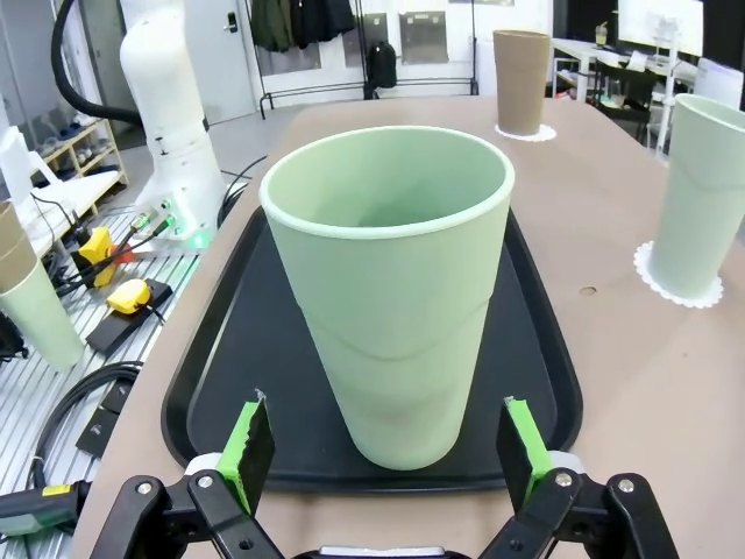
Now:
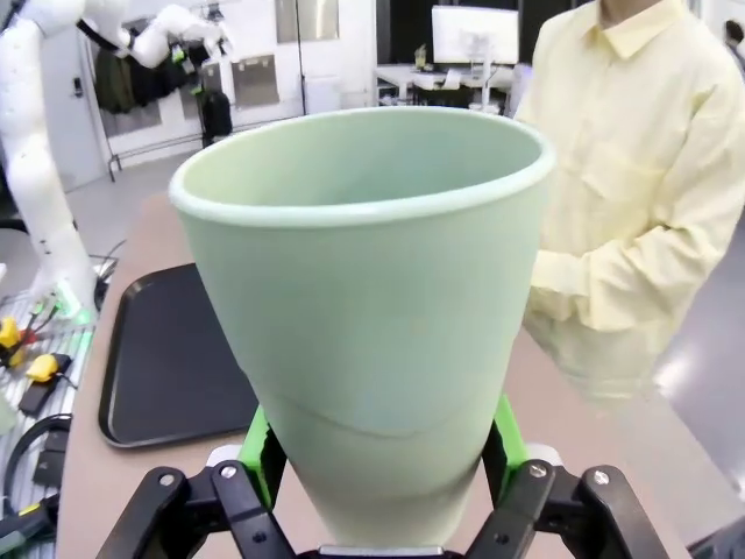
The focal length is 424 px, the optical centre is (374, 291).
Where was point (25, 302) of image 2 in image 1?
[131, 215]
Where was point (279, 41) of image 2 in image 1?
[451, 1]
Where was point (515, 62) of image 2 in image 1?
[700, 54]
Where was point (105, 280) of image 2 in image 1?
[233, 199]
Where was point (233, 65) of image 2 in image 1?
[401, 17]
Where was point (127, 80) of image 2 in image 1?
[286, 19]
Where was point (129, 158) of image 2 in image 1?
[283, 98]
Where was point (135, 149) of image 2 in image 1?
[290, 90]
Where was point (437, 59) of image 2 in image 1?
[622, 37]
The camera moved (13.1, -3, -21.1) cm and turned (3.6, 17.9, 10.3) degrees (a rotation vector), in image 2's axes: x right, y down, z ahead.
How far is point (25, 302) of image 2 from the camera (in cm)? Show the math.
Match in image 1: (131, 215)
Lens distortion: too large to triangulate
Depth by eye: about 81.1 cm
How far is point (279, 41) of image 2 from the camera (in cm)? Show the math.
Match in image 1: (451, 1)
Lens distortion: too large to triangulate
Depth by eye: about 348.9 cm
